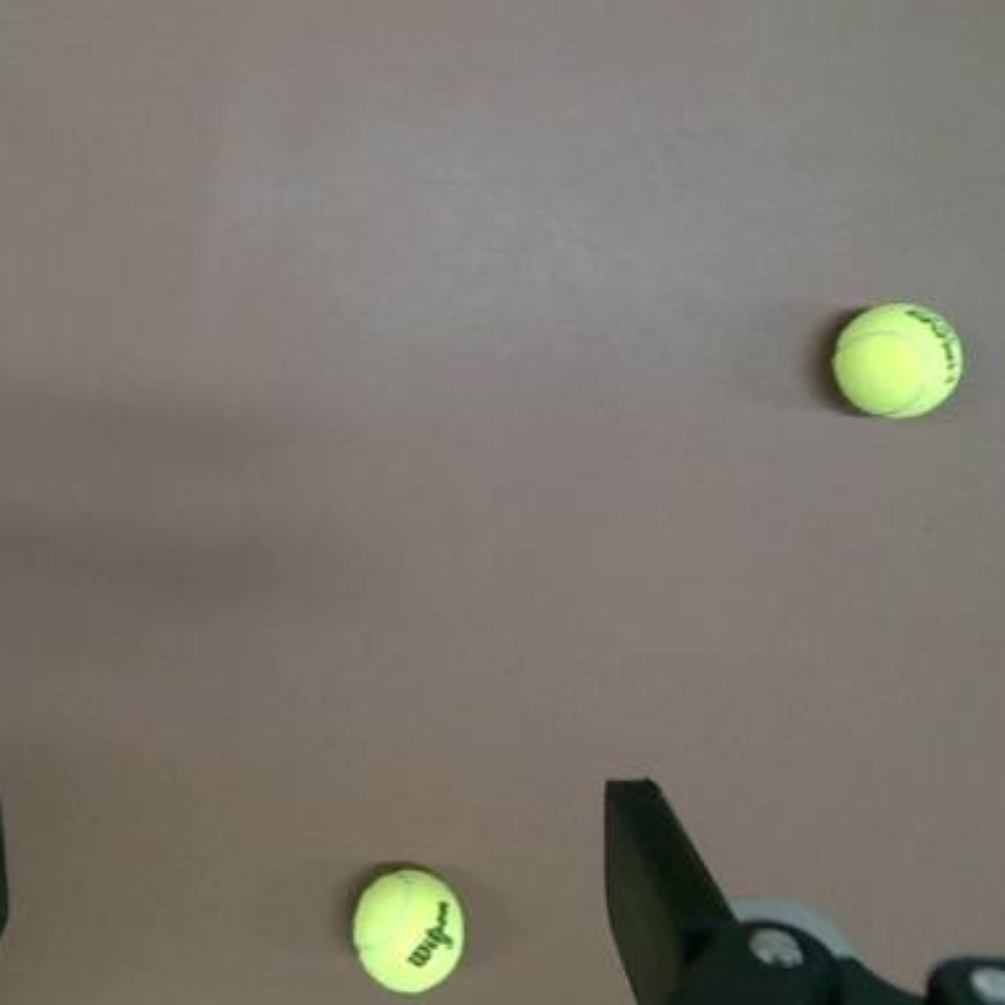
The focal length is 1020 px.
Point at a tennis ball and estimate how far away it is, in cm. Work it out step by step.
Location: (410, 929)
Endpoints: (354, 931), (462, 931)
Apparent size = 462 - 354 = 108 px
True size ≈ 6.6 cm
Distance from the camera = focal length × true size / apparent size = 1020 × 6.6 / 108 = 62.3 cm
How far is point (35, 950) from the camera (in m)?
0.666
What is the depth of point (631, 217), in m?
0.611
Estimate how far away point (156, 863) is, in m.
0.660
